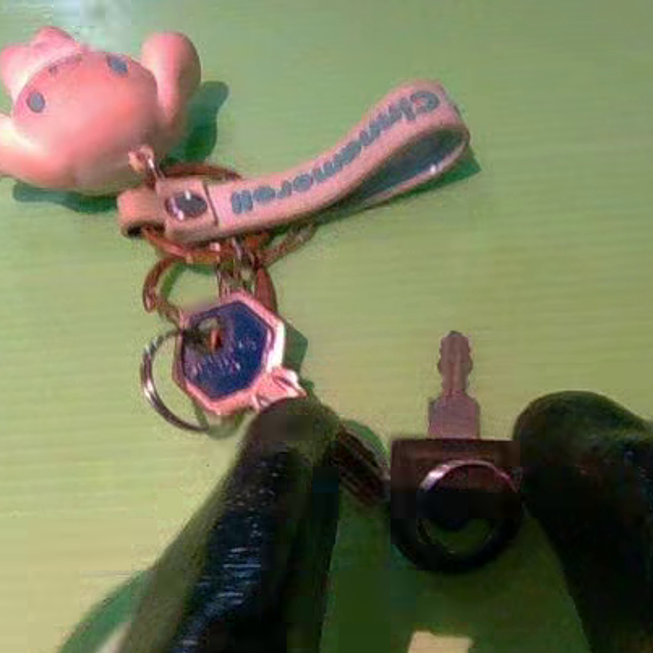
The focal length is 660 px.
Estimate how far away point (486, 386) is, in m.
0.12
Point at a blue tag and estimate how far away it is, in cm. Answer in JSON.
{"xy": [224, 354], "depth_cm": 12.1}
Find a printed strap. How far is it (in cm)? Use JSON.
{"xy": [315, 192], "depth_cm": 13.2}
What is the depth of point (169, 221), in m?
0.13
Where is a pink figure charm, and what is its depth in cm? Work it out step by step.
Pixel: (80, 99)
Edges: (68, 192), (74, 40)
Size in the image = √((74 - 68)² + (192 - 40)²) = 152 px
Physical size ≈ 3.2 cm
Depth = focal length × physical size / size in the image = 660 × 3.2 / 152 = 13.9 cm
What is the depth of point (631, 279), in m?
0.13
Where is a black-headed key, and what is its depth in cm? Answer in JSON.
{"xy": [451, 485], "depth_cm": 10.6}
